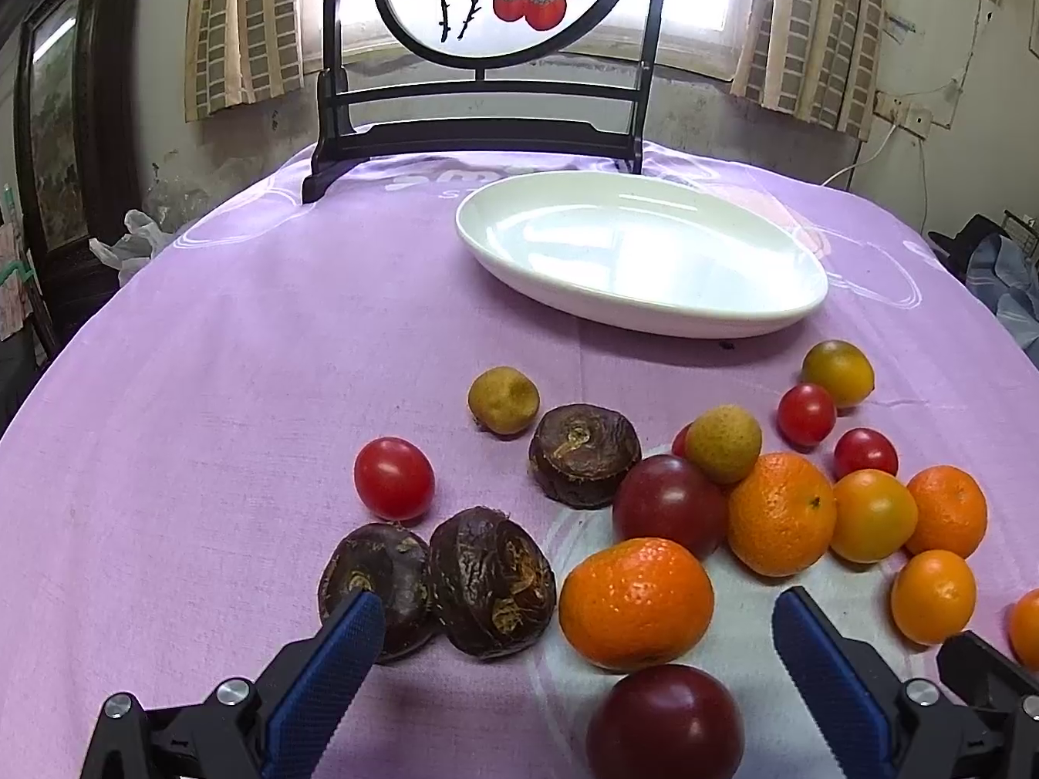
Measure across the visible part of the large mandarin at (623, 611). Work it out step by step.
Actual span ≈ 4.2 cm
Edge pixels: (565, 637), (707, 574)
Span in pixels = sqrt((707 - 565)^2 + (637 - 574)^2) = 155 px
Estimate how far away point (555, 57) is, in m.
0.771
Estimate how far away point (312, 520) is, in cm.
15.7
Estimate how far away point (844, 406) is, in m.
0.228
